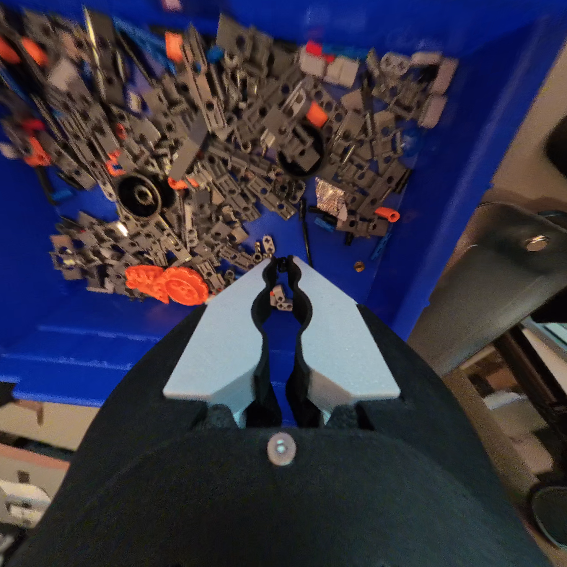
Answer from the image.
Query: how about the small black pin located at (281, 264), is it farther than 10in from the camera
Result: no
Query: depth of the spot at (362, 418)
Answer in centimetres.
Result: 5.9cm
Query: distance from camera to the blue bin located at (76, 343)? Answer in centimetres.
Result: 17.8cm
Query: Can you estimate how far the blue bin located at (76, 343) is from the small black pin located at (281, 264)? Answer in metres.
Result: 0.168m
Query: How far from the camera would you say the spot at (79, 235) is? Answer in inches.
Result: 7.2in
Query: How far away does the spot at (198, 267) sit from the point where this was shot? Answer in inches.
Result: 7.7in
